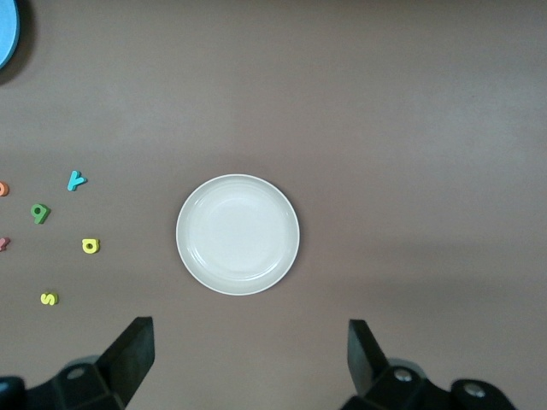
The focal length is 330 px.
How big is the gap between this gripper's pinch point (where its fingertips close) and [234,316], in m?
0.435

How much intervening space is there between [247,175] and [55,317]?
43.4 centimetres

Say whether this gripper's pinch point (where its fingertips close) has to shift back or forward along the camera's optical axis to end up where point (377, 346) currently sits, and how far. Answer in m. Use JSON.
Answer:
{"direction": "back", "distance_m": 0.041}

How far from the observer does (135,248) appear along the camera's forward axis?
566 mm

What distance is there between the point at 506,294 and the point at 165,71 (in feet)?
2.216

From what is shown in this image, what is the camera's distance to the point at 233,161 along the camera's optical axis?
542 millimetres

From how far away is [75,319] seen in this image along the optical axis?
585mm

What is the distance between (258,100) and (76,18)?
1.045 ft

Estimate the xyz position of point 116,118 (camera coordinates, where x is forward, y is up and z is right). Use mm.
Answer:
(539, 145, -261)

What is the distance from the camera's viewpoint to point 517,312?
0.557m

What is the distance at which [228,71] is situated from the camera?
52.5cm

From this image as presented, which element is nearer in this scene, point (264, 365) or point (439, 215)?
point (439, 215)

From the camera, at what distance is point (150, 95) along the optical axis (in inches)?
20.99

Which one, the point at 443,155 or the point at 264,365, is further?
the point at 264,365

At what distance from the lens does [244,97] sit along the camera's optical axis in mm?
529

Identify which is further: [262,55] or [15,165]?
[15,165]

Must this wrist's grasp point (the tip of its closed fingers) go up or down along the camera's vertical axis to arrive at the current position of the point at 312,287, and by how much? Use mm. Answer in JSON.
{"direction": "down", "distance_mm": 78}

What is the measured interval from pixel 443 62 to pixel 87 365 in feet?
1.930

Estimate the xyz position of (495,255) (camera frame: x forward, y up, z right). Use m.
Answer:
(0.547, -0.083, 0.366)

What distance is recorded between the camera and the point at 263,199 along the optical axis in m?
0.542

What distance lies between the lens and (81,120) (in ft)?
1.777

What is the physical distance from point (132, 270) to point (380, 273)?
42.5 cm

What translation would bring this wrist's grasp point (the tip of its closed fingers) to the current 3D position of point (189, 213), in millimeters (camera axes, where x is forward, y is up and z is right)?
(375, 49, -130)

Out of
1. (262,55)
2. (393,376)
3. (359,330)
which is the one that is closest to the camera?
(393,376)

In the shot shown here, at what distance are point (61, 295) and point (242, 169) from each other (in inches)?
15.44

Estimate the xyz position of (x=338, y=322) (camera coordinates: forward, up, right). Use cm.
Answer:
(56.9, -20.0, 10.9)

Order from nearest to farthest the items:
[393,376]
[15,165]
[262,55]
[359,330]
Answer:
[393,376]
[359,330]
[262,55]
[15,165]
